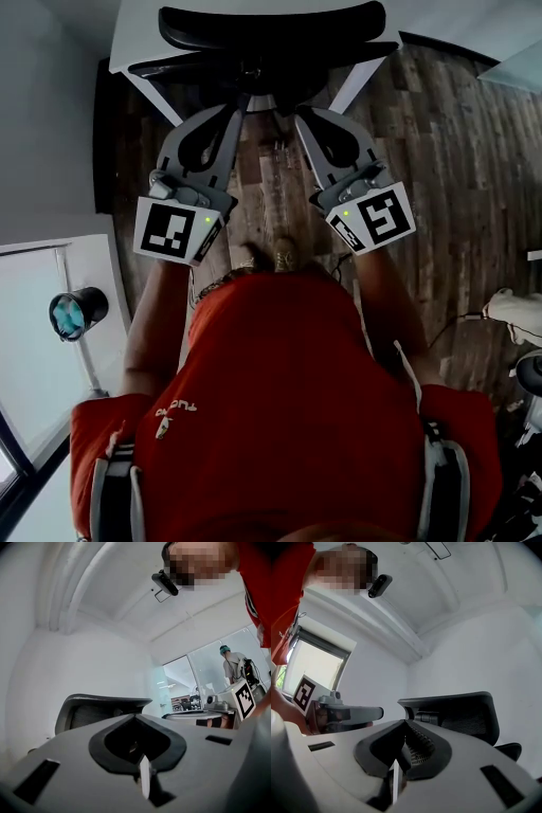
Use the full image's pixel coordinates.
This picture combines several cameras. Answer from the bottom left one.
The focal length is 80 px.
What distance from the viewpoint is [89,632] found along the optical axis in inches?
49.38

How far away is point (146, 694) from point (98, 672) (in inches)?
44.54

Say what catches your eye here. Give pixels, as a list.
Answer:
- distant person (232, 667)

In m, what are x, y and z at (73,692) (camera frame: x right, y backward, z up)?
(-0.789, -0.866, -0.188)

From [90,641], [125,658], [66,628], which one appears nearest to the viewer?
[66,628]

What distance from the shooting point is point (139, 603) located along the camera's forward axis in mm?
1807

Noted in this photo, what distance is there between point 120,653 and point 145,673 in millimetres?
791

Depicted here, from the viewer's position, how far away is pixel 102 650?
1352mm

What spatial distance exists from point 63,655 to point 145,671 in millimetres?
1743

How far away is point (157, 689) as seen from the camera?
2160 mm

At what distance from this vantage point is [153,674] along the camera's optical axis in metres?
2.251

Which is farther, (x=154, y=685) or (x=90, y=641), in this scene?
(x=154, y=685)

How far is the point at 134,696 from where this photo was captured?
1.554 metres

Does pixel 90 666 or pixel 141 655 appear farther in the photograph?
pixel 141 655

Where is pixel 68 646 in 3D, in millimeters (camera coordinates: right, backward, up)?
(-997, -936, 470)

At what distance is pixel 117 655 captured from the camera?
1570 millimetres

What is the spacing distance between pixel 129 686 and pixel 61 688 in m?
1.132

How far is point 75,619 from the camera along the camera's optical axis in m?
1.083
